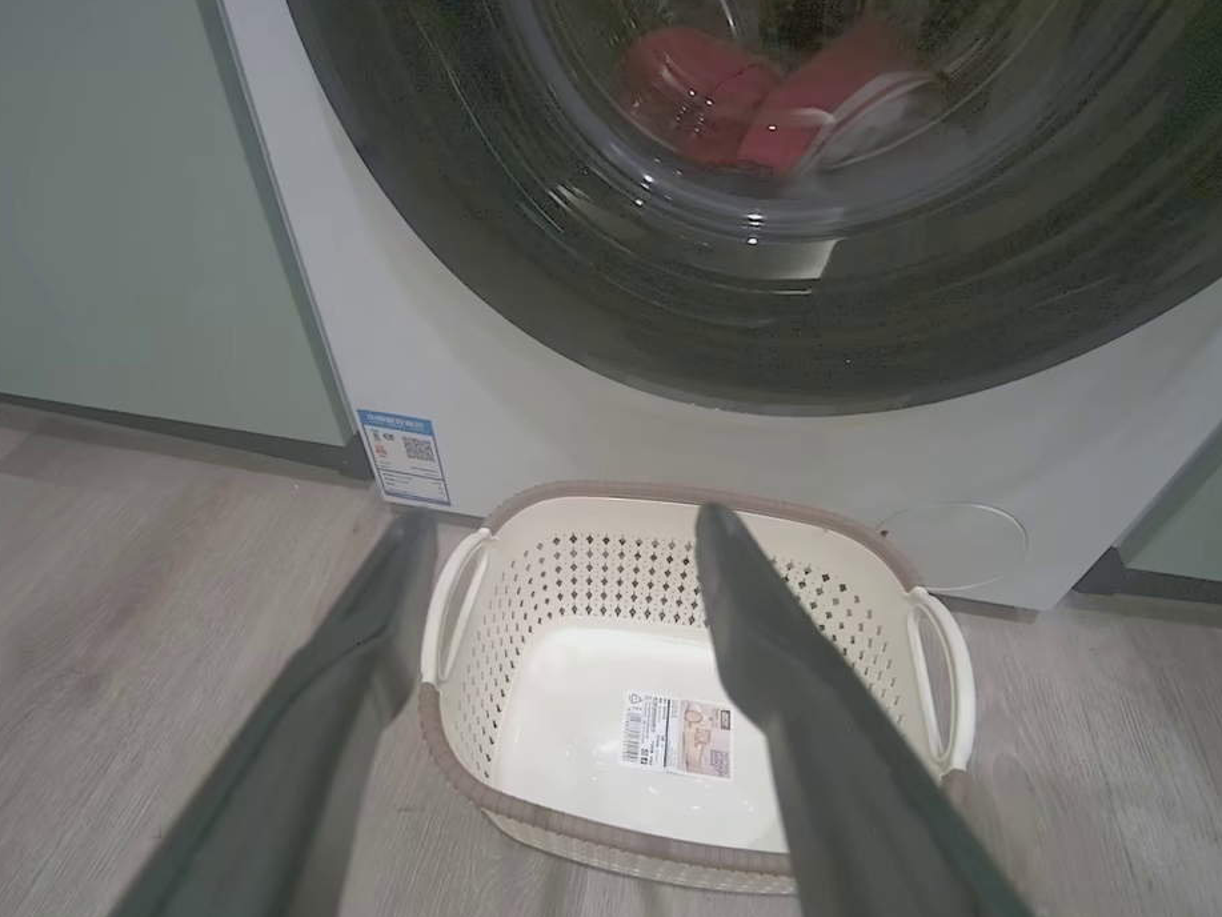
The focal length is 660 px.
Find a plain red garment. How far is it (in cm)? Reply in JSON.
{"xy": [697, 87], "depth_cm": 42.9}
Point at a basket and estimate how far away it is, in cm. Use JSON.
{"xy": [572, 700], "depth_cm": 54.1}
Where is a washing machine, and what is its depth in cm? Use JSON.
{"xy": [922, 329], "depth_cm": 36.0}
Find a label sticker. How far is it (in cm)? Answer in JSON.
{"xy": [401, 443], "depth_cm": 58.9}
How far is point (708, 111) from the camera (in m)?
0.432
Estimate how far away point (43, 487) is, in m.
0.741
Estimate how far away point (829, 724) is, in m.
0.068
